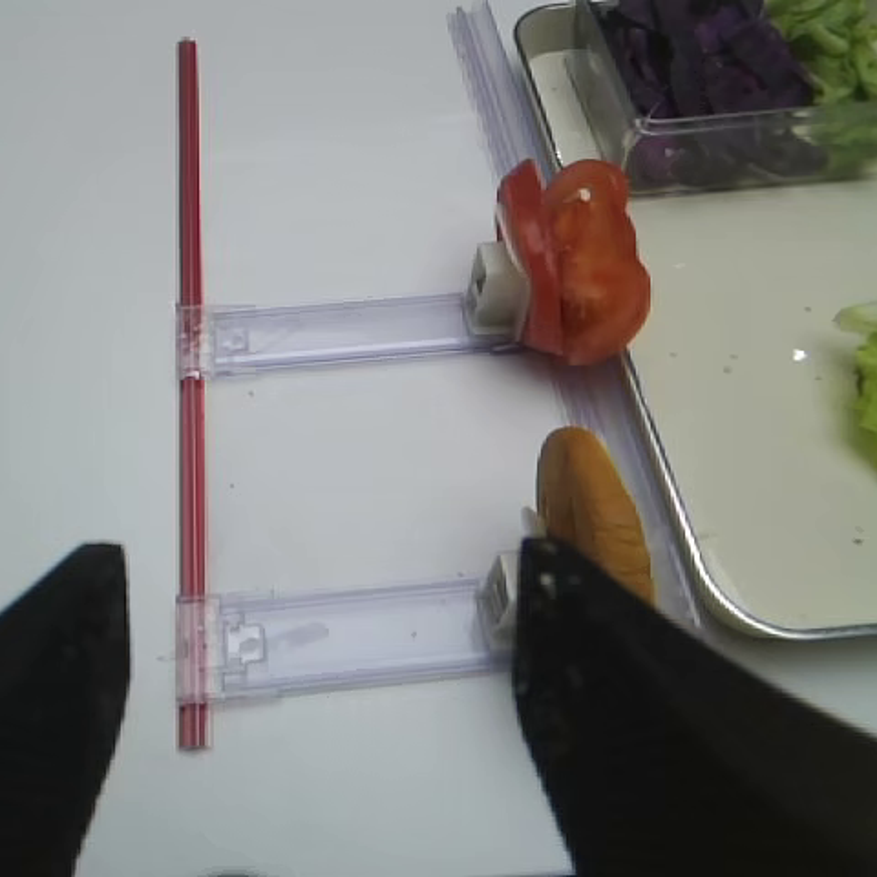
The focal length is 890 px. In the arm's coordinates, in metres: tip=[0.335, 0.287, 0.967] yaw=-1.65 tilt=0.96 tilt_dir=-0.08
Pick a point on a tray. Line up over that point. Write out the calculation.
Tray: at (742, 364)
Where the gripper would land: (315, 837)
Offset right in the image ≈ 0.188 m
Offset up in the image ≈ 0.185 m
Image right, in the arm's axes = (cos(yaw), sin(yaw)) = (cos(-1.65), sin(-1.65)) = (-0.079, -0.997)
Image up, in the arm's axes = (-sin(yaw), cos(yaw)) = (0.997, -0.079)
Move = offset right · image right + offset up · image up = 0.188 · (-0.079, -0.997) + 0.185 · (0.997, -0.079) = (0.170, -0.202) m
Goal = tip + move = (0.335, 0.287) + (0.170, -0.202) = (0.505, 0.085) m
Distance to move = √(0.170² + (-0.202)²) = 0.264 m
Lined up to begin with (within 0.02 m)? 0.264 ≥ 0.02, so no
